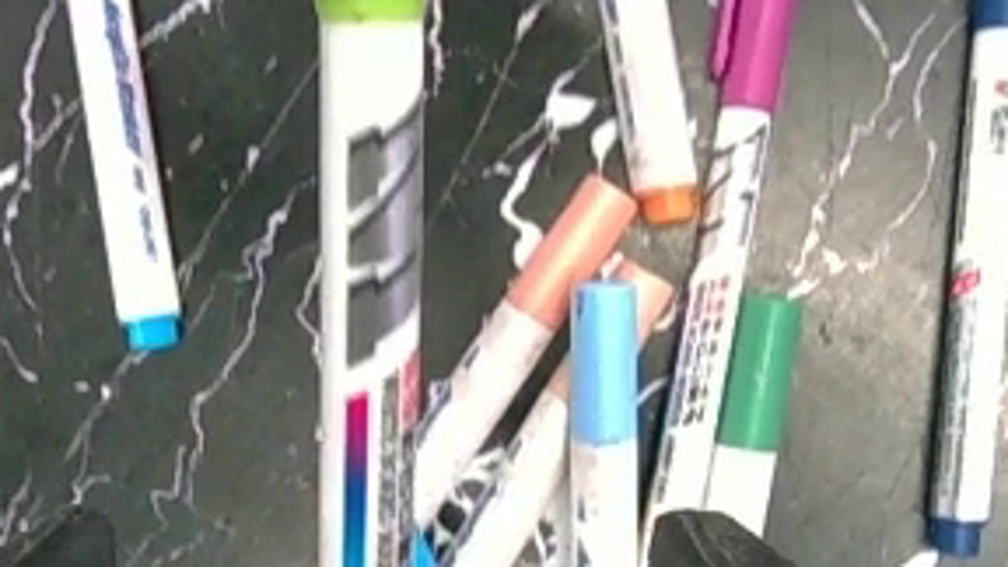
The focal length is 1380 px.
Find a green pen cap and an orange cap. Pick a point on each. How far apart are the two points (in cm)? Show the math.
Green pen cap: pixel (768, 344), depth: about 26.4 cm
Orange cap: pixel (596, 222), depth: about 26.9 cm
Difference in the image plane: about 4.0 cm
Depth difference = 26.9 - 26.4 = 0.5 cm
Straight-line distance = sqrt(difference in the image plane^2 + depth difference^2) = sqrt(4.0^2 + 0.5^2) = 4.0 cm
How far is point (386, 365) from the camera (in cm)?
13.4
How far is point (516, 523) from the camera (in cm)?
27.5
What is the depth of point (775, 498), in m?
0.276
